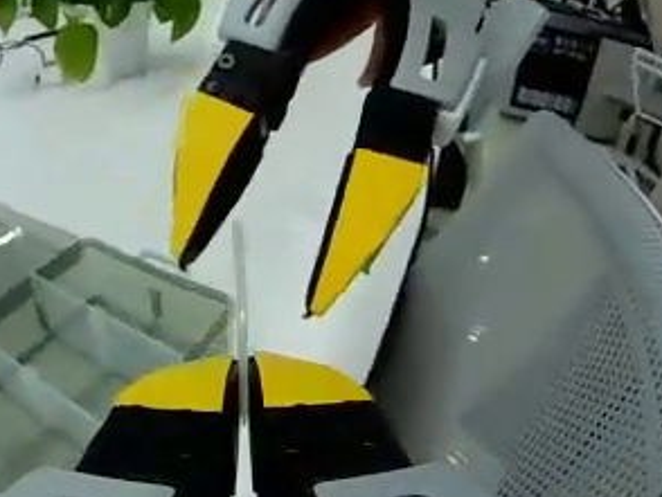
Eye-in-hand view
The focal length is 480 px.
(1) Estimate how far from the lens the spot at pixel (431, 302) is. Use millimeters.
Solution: It's about 325 mm away.
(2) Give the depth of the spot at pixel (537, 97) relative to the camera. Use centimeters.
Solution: Estimated at 251.3 cm.
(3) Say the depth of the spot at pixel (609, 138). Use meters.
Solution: Close to 2.319 m.
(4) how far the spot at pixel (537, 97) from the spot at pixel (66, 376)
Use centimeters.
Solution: Somewhere around 280.8 cm.
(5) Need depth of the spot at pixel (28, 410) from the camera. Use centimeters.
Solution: Maybe 21.8 cm.
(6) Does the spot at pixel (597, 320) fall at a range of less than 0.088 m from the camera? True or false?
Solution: False.
